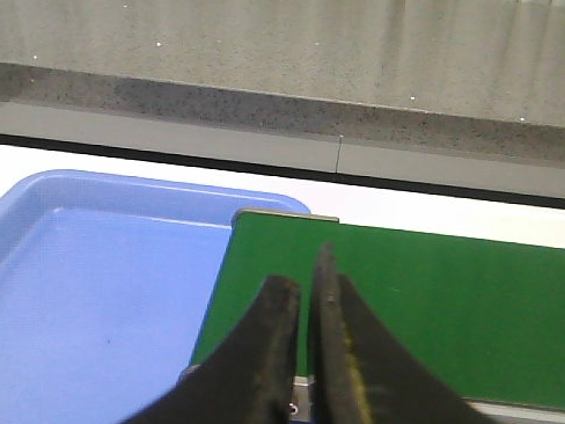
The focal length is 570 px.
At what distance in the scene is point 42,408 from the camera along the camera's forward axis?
1.181 feet

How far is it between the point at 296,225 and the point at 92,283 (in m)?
0.167

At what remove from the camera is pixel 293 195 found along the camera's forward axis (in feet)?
1.916

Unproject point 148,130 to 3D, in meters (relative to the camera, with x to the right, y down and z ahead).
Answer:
(-0.141, -0.087, 0.605)

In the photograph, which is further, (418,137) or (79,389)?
(418,137)

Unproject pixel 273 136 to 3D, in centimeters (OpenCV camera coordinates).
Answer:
(-0.9, -8.0, 59.3)

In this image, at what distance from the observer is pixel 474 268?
392mm

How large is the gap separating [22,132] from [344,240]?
1.318 ft

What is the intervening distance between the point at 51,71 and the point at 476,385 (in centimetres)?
48.9

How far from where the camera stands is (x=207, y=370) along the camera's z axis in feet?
0.256

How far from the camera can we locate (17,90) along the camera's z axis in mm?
595

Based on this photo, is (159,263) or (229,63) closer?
(159,263)

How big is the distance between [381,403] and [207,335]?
267mm

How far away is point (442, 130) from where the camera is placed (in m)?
0.565

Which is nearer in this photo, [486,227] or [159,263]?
[159,263]

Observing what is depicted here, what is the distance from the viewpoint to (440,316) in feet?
1.149

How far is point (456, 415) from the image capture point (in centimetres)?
6.7
